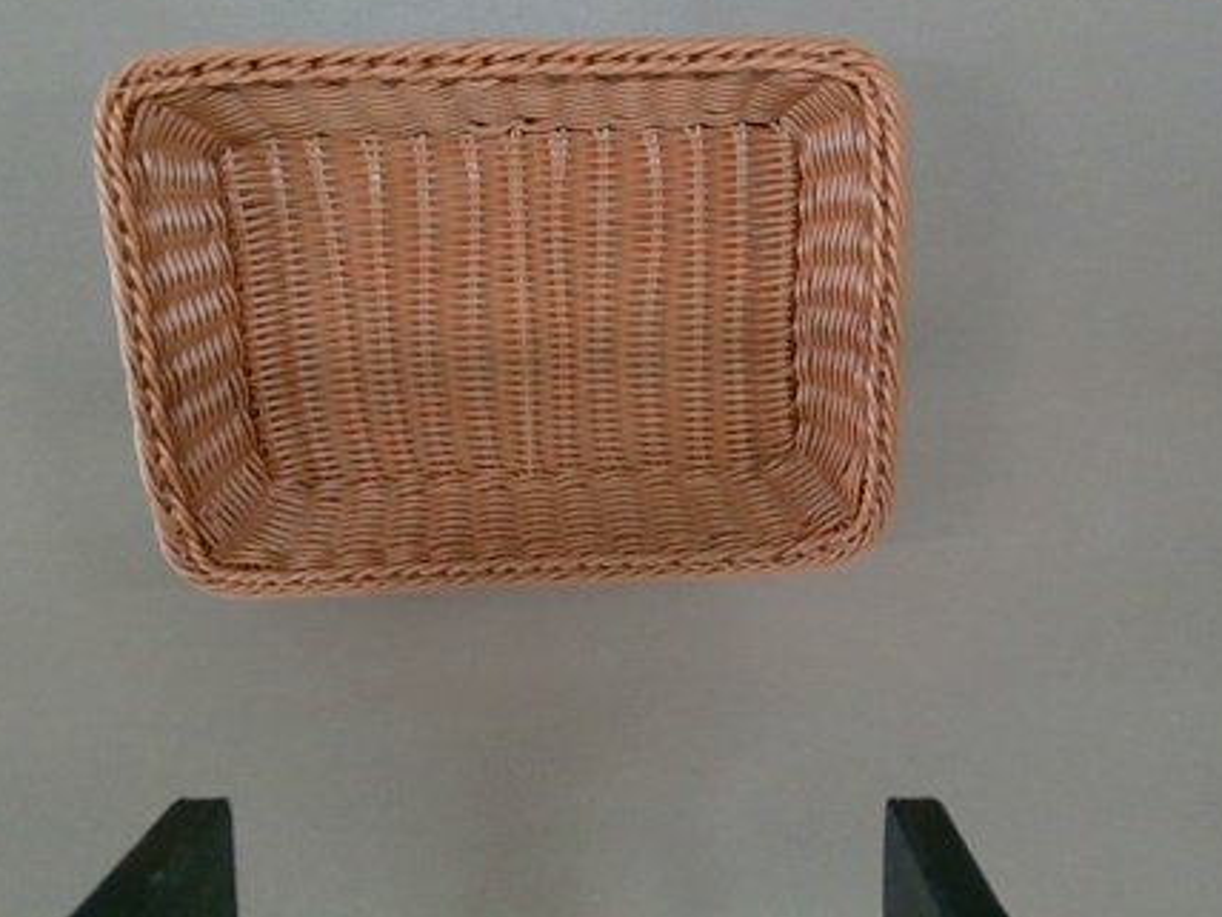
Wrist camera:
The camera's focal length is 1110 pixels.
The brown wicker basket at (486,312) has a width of 0.242 m.
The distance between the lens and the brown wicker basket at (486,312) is 0.544 m.
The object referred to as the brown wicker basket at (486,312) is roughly 0.340 m long.
